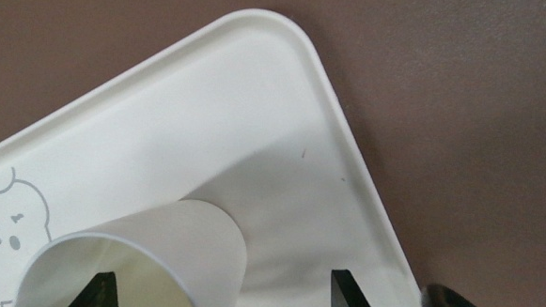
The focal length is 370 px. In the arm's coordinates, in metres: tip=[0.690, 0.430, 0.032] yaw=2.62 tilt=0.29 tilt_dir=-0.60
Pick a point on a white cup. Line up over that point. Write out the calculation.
White cup: at (177, 259)
Where the gripper would land: (234, 262)
Error right in the image ≈ -0.002 m
Error up in the image ≈ 0.024 m
Image right, in the arm's axes = (cos(yaw), sin(yaw)) = (cos(2.62), sin(2.62)) = (-0.867, 0.498)
Image up, in the arm's axes = (-sin(yaw), cos(yaw)) = (-0.498, -0.867)
Move = error right × image right + error up × image up = -0.002 × (-0.867, 0.498) + 0.024 × (-0.498, -0.867) = (-0.010, -0.022) m
Goal = tip + move = (0.690, 0.430) + (-0.010, -0.022) = (0.680, 0.408) m
Length of the move = √((-0.010)² + (-0.022)²) = 0.024 m
Lined up before the move (within 0.02 m)? 0.024 ≥ 0.02, so no
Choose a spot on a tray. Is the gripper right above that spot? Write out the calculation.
Tray: at (229, 119)
Where the gripper would land: (234, 262)
Error right in the image ≈ -0.005 m
Error up in the image ≈ 0.070 m
Image right, in the arm's axes = (cos(yaw), sin(yaw)) = (cos(2.62), sin(2.62)) = (-0.867, 0.498)
Image up, in the arm's axes = (-sin(yaw), cos(yaw)) = (-0.498, -0.867)
Move = error right × image right + error up × image up = -0.005 × (-0.867, 0.498) + 0.070 × (-0.498, -0.867) = (-0.031, -0.063) m
Goal = tip + move = (0.690, 0.430) + (-0.031, -0.063) = (0.659, 0.367) m
Length of the move = √((-0.031)² + (-0.063)²) = 0.070 m
Lined up (within 0.02 m)? 0.070 ≥ 0.02, so no
